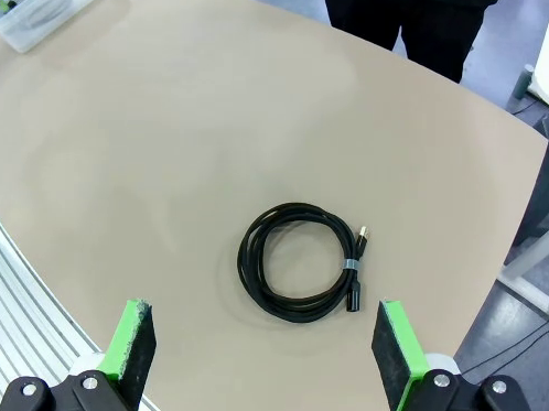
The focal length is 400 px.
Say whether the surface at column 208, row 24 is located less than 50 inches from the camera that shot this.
yep
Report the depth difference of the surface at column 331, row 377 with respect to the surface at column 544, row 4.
Close to -61.3 inches.
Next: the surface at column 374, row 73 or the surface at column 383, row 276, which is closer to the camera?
The surface at column 383, row 276, by the look of it.
